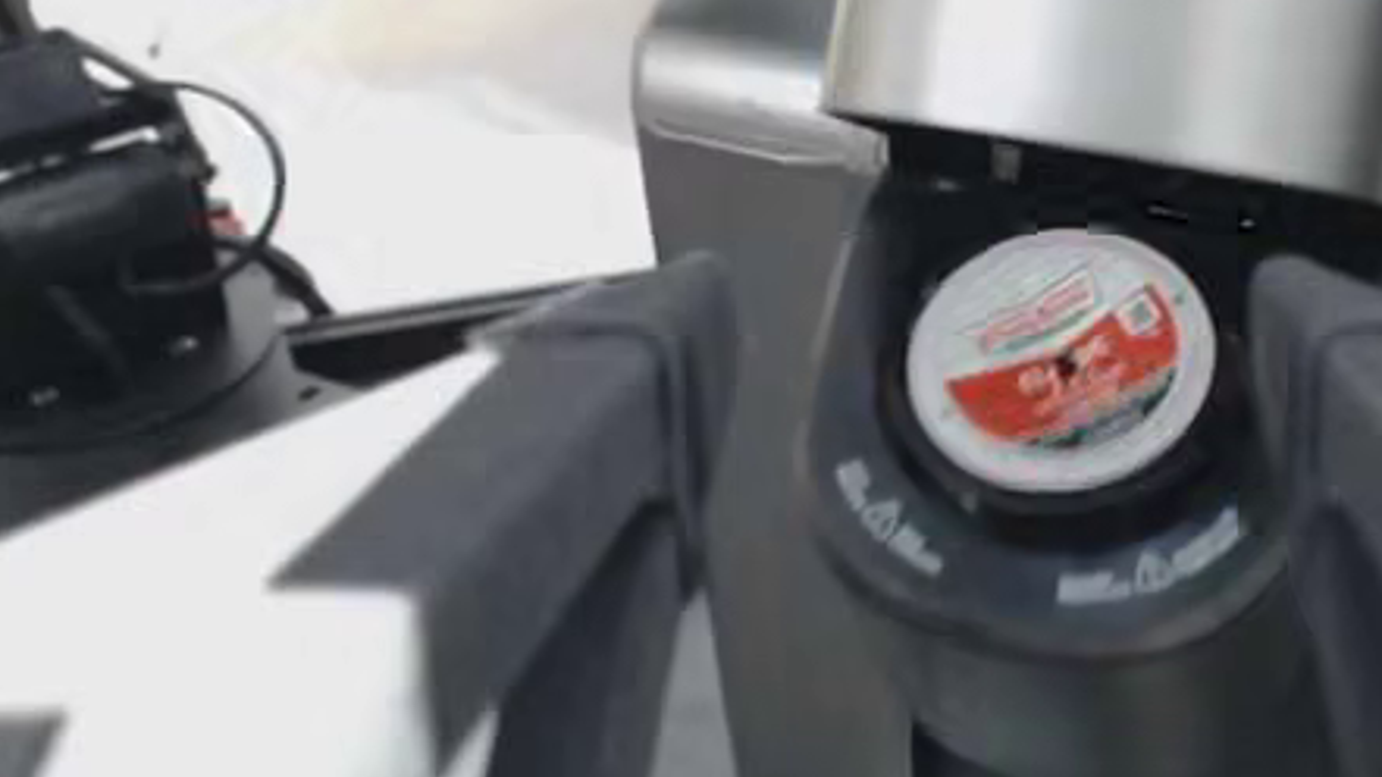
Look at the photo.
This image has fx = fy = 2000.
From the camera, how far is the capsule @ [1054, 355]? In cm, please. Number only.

30.4

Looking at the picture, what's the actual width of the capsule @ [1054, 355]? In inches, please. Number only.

1.9

